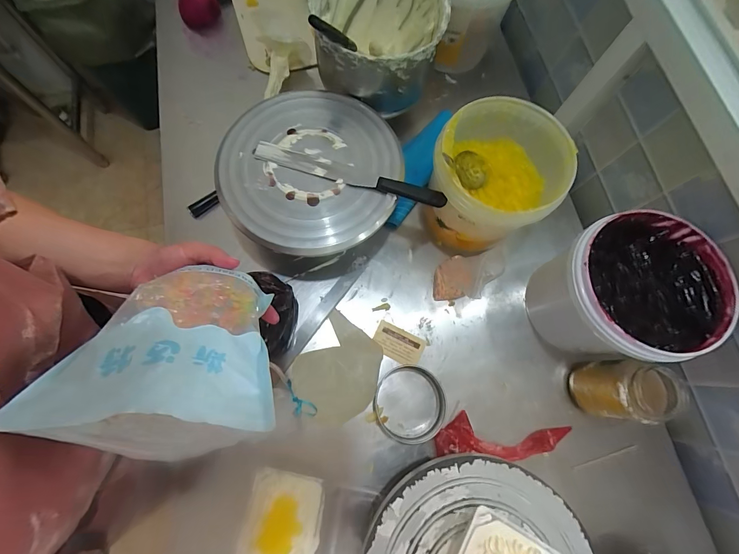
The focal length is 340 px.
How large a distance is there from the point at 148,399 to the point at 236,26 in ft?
3.236

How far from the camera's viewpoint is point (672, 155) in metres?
0.525

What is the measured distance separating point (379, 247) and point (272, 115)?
0.299 m

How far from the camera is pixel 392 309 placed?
0.635 m

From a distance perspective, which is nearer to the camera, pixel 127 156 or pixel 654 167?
pixel 654 167

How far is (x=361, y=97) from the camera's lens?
0.605 meters

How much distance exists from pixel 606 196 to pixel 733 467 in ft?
1.553

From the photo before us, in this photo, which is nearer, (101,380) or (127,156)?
(101,380)

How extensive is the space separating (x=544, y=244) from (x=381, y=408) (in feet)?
1.400

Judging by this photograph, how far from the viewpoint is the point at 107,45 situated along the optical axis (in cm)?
115.1

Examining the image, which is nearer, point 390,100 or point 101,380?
point 101,380

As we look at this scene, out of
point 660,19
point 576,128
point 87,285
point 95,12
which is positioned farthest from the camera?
point 95,12

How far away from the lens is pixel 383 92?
0.595m

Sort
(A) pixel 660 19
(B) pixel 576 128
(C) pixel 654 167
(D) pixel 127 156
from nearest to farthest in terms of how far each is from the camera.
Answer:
1. (A) pixel 660 19
2. (C) pixel 654 167
3. (B) pixel 576 128
4. (D) pixel 127 156

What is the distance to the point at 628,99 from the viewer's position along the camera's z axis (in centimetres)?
56.8

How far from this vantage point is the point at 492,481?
0.456m

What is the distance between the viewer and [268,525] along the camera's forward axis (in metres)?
0.483

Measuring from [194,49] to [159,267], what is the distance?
2.765 feet

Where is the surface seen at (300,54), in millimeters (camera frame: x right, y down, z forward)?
(-155, -499, 753)

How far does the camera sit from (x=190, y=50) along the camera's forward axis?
3.025 ft

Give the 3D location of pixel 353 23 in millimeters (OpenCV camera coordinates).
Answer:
(-30, -473, 626)

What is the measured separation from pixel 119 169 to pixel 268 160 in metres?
1.474

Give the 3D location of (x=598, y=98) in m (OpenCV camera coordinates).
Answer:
(0.410, -0.321, 0.615)
